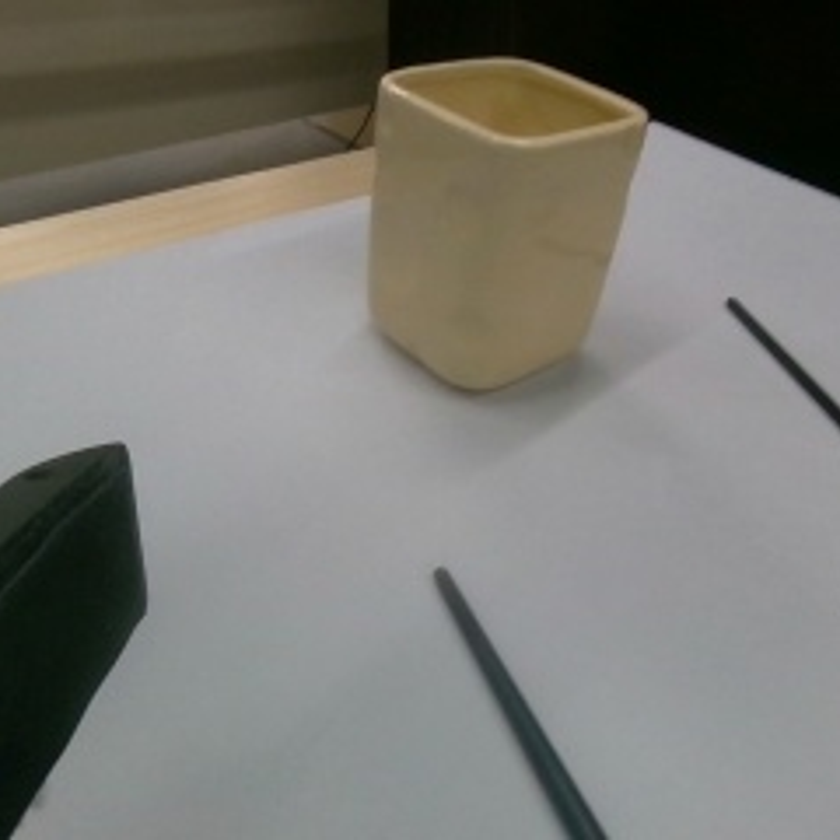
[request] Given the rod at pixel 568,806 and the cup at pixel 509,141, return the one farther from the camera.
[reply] The cup is the farther one.
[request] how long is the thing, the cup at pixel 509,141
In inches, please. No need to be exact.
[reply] It comes to about 5 inches.
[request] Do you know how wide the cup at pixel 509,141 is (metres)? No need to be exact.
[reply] 0.10 metres or so.
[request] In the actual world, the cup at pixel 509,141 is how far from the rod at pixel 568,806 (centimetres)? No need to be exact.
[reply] Just about 20 centimetres.
